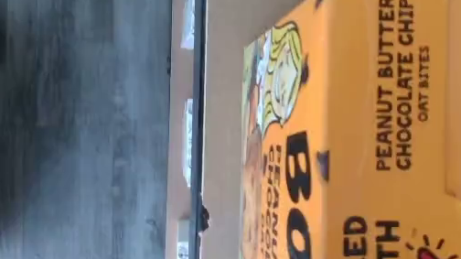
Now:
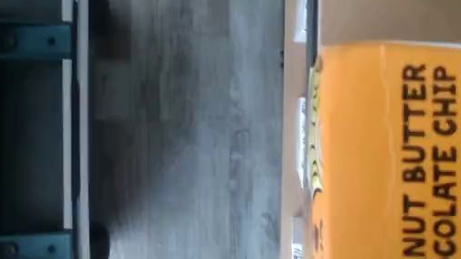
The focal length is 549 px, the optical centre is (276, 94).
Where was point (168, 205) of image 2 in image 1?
[46, 215]
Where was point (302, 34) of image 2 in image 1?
[189, 38]
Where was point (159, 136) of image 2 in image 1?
[36, 144]
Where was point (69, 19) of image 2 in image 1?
out of view
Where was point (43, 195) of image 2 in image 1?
out of view
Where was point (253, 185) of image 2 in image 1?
[138, 191]
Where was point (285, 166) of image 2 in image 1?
[171, 169]
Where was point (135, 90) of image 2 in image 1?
[10, 95]
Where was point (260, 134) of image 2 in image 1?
[145, 139]
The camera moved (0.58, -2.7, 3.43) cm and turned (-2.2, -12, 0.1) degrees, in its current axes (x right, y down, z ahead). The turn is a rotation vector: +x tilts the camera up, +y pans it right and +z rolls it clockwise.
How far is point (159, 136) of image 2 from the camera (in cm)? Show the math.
Same point in image 1: (36, 144)
Lens distortion: small
Corrected for the turn = (36, 144) rotated by (2.2, 12, -0.1) degrees = (164, 120)
Parallax in y = 120 - 136 = -16 px
Pixels from centre = 120 - 94 = 26 px
Depth = (focal length * move down - pixels from centre * move ahead) / parallax = (549 * (-2.7) - 26 * 3.43) / (-16) = (-1482.3 - 89.18) / (-16) = -1571.48 / (-16) = 98.2 cm
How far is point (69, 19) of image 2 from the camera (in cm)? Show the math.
Same point in image 1: out of view, so can't triangulate
Depth ≈ 66.6 cm
